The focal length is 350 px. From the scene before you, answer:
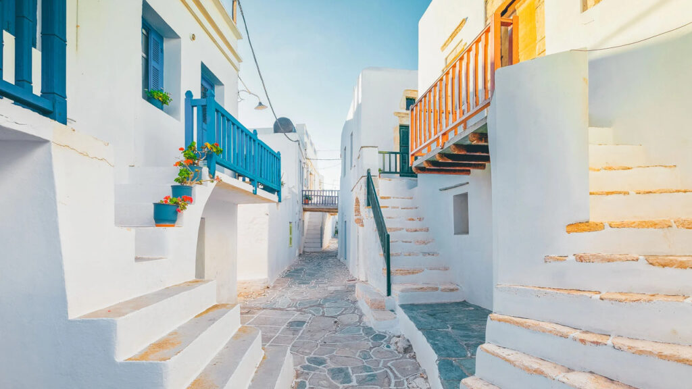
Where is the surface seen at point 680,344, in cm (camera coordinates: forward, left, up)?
(202, -195, -87)

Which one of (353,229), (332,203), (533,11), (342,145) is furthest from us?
(332,203)

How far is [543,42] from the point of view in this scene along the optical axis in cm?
505

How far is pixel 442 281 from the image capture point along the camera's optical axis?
664 centimetres

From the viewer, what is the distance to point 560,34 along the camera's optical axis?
185 inches

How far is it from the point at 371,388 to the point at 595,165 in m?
3.48

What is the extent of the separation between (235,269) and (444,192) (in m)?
4.89

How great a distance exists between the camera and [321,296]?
8898mm

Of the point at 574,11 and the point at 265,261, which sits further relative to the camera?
the point at 265,261

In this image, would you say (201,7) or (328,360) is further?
(201,7)

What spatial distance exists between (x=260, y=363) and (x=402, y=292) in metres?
3.29

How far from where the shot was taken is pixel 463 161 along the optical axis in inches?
205

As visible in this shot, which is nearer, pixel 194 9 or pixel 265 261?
pixel 194 9

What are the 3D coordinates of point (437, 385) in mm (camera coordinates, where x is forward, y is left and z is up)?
(3643, -964, -2010)

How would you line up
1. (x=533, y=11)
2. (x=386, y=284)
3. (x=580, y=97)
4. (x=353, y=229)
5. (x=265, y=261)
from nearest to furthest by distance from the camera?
(x=580, y=97)
(x=533, y=11)
(x=386, y=284)
(x=265, y=261)
(x=353, y=229)

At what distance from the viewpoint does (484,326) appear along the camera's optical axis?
4820mm

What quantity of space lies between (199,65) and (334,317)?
5.28 metres

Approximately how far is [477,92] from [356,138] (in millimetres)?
9078

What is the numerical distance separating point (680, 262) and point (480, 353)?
1.52 metres

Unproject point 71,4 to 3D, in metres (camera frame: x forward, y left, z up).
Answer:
(3.36, 2.66, 1.85)

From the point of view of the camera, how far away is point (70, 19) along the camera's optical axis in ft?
10.9

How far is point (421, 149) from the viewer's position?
19.6 ft

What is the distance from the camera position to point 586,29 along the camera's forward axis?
4.33 meters
